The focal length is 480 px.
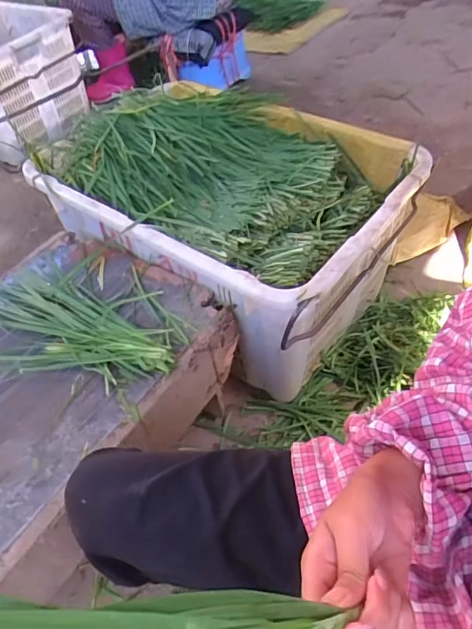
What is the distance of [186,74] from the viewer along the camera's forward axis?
5.101 feet

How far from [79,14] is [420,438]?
1508 mm

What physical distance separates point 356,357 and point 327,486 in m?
0.572

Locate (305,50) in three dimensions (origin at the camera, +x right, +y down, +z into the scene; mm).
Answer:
(277, -1059, 1912)

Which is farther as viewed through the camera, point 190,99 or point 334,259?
point 190,99

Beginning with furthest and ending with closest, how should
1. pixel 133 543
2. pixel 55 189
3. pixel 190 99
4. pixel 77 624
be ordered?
1. pixel 190 99
2. pixel 55 189
3. pixel 133 543
4. pixel 77 624

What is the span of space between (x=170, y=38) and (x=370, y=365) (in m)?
1.184

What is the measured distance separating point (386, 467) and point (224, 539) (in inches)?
6.18

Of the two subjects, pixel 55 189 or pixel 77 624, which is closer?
pixel 77 624

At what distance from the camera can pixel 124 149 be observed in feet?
2.922

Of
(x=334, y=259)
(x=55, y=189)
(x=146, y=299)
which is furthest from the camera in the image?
(x=55, y=189)

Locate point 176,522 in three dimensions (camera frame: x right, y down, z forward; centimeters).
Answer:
(-4.9, 17.2, 39.5)

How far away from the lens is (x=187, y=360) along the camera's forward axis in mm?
701

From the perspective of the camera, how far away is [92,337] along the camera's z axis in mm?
694

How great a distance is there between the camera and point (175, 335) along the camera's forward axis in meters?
0.719

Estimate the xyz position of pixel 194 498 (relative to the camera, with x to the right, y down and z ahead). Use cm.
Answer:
(-3.5, 15.4, 40.0)

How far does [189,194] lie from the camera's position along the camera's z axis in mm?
870

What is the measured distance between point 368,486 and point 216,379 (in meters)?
0.511

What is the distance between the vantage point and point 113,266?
825 mm

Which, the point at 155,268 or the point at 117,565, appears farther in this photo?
the point at 155,268

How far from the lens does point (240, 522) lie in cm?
39.9

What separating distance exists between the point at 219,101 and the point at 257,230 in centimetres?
35.3

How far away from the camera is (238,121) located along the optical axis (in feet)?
3.273
